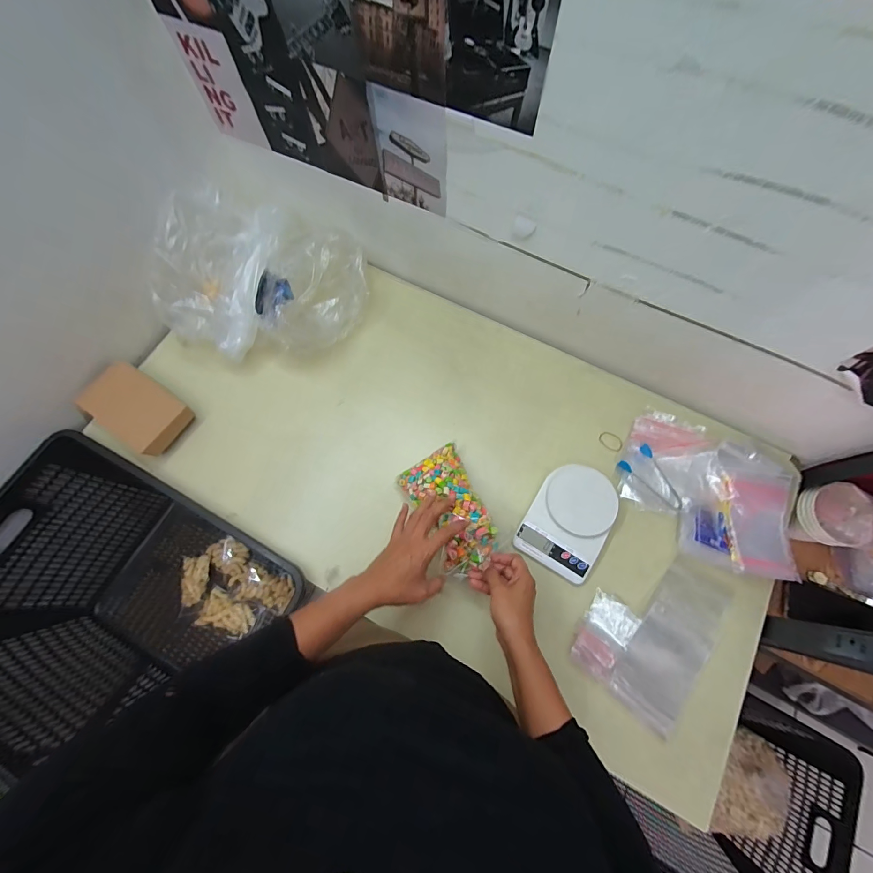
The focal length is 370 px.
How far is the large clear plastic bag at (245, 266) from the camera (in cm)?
71.3
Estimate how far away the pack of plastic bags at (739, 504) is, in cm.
60.8
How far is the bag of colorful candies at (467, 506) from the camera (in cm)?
59.1
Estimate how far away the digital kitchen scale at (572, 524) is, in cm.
60.7
